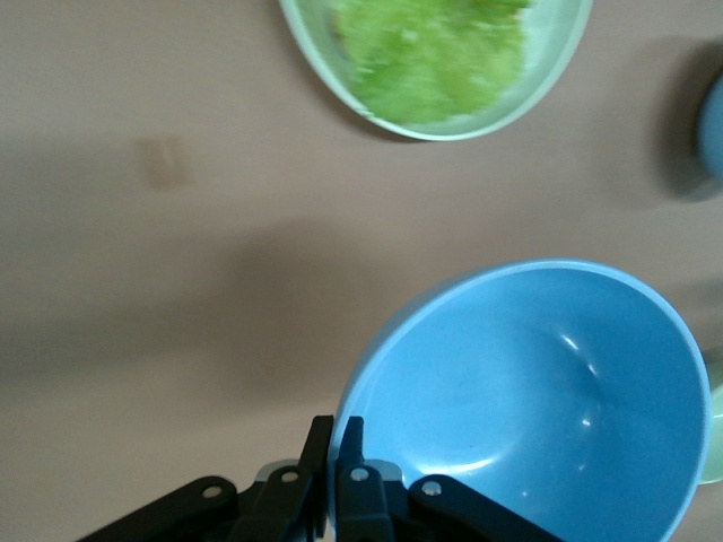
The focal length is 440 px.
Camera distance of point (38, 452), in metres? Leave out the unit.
0.286
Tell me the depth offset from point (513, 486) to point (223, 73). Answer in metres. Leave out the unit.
0.065
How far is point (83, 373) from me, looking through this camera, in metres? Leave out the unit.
0.278
